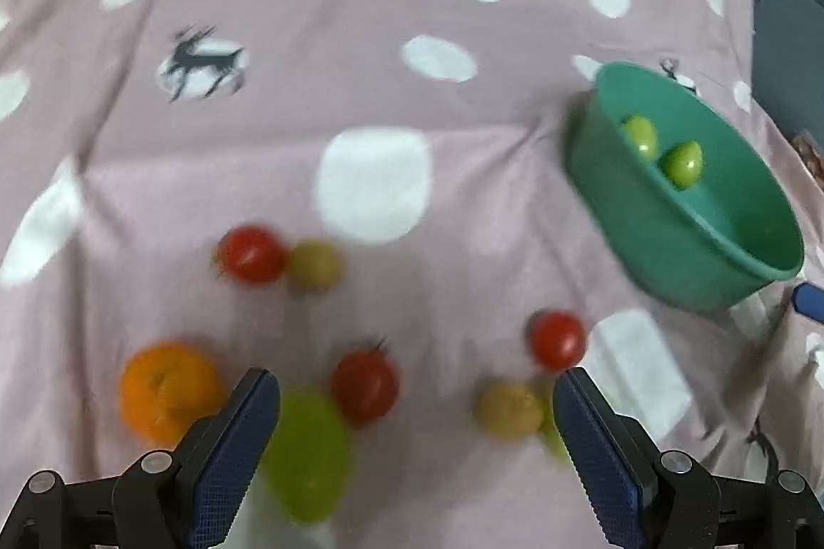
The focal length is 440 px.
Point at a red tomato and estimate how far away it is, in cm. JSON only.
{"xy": [365, 383], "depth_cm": 16.9}
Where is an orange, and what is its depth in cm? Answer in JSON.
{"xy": [168, 392], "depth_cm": 13.2}
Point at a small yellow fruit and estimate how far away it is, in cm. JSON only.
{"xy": [510, 410], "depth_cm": 17.7}
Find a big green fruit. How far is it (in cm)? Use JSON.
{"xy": [308, 457], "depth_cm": 13.7}
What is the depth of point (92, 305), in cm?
15.8
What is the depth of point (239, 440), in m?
0.084
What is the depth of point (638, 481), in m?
0.067
